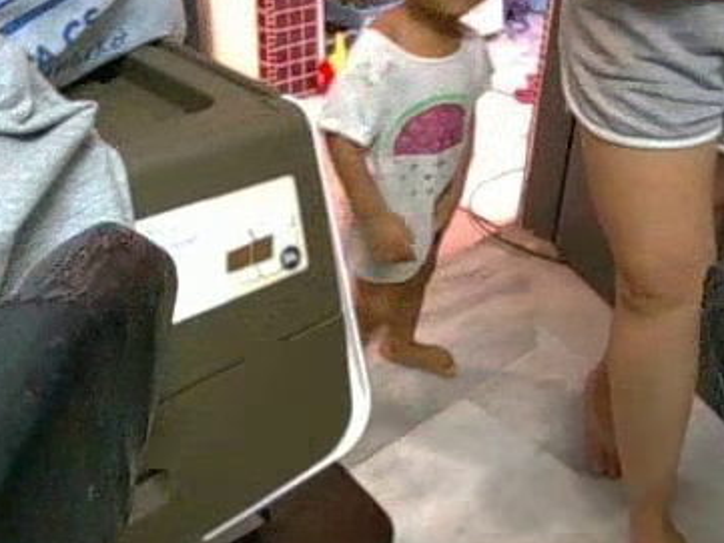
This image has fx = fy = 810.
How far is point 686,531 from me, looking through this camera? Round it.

Roughly 1.09 m

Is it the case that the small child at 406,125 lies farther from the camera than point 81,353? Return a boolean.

True

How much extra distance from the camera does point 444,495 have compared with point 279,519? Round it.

Roughly 0.58 m

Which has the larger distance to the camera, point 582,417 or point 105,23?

Point 582,417

